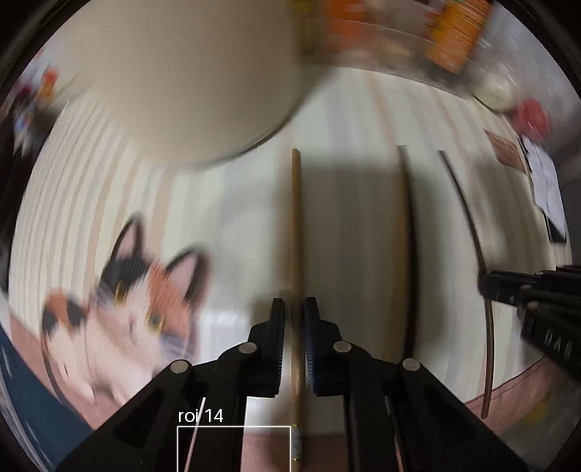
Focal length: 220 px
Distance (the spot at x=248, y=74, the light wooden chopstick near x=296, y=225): 10.4 cm
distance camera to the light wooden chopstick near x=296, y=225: 14.6 cm
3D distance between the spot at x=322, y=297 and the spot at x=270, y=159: 10.8 cm
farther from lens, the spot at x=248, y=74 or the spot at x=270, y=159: The spot at x=270, y=159
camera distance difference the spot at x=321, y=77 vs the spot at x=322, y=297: 4.5 cm
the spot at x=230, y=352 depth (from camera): 7.3 cm
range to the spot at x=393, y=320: 13.3 cm
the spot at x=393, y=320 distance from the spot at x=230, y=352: 11.0 cm
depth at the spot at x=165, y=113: 9.9 cm
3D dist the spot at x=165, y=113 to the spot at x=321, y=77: 16.8 cm
